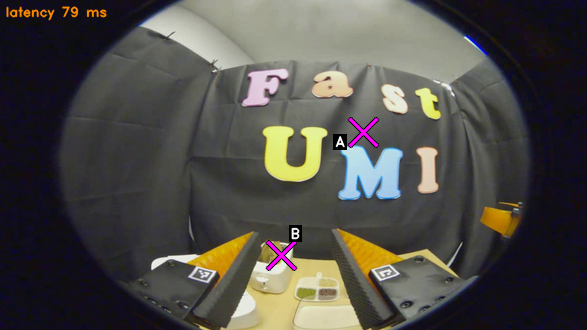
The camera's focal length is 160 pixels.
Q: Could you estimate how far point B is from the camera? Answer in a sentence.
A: From the viewpoint of this photo, point B is 0.518 m away.
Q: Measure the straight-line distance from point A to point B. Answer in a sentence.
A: Point A and point B sit about 0.794 m from each other.
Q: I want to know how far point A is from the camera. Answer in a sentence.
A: In this image, the depth of point A is roughly 0.795 m.
